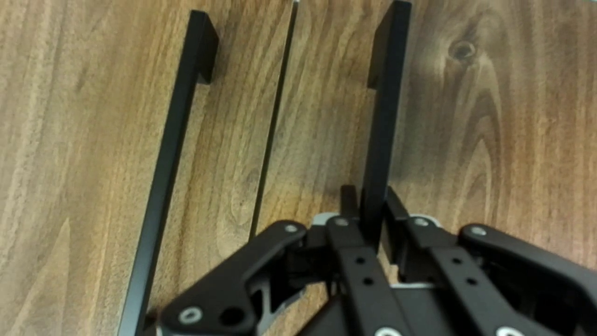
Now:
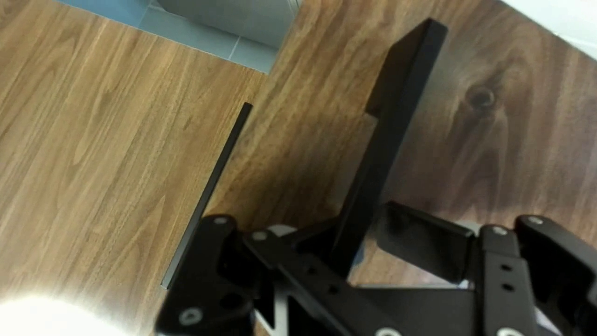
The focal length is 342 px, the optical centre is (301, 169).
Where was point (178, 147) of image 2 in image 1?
[73, 125]
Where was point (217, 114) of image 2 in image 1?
[136, 53]
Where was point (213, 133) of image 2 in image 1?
[138, 88]
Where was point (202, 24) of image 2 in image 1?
out of view
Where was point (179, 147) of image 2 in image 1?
[75, 125]
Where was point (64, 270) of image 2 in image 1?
out of view
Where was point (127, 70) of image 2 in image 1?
out of view
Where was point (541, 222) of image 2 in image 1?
moved
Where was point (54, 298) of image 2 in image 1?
out of view
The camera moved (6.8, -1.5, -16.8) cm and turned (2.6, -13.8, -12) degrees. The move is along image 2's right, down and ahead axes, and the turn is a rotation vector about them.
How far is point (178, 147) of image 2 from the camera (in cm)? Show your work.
In image 1: (73, 125)
Lens distortion: small
Without the rotation = (73, 125) rotated by (-2.6, 13.8, 12) degrees = (188, 112)
Parallax in y = 112 − 147 = -35 px
Pixels from centre = 112 − 169 = -57 px
Depth = (focal length × move down − pixels from centre × move ahead) / parallax = (342 × (-1.5) − (-57) × (-16.8)) / (-35) = (-513 − 957.6) / (-35) = -1470.6 / (-35) = 42.0 cm
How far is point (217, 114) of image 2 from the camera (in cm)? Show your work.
In image 1: (136, 53)
Lens distortion: small
Without the rotation = (136, 53) rotated by (-2.6, 13.8, 12) degrees = (253, 57)
Parallax in y = 57 − 114 = -57 px
Pixels from centre = 57 − 169 = -112 px
Depth = (focal length × move down − pixels from centre × move ahead) / parallax = (342 × (-1.5) − (-112) × (-16.8)) / (-57) = (-513 − 1881.6) / (-57) = -2394.6 / (-57) = 42.0 cm
